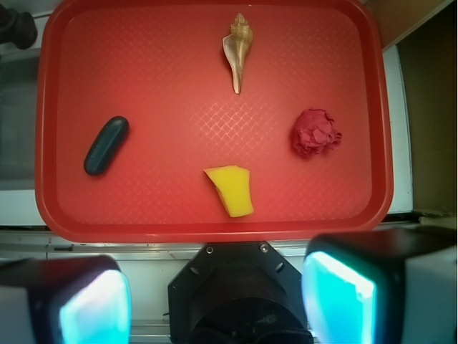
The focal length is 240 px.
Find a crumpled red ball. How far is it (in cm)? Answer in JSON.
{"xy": [315, 132], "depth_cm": 25.0}
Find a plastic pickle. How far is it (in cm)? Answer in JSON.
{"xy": [106, 145], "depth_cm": 26.0}
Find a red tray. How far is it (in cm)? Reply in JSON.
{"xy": [46, 143], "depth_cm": 26.8}
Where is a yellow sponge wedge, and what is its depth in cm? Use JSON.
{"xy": [230, 189], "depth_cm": 25.0}
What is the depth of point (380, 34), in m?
0.284
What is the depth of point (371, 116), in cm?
28.8
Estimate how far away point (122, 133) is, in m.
0.266
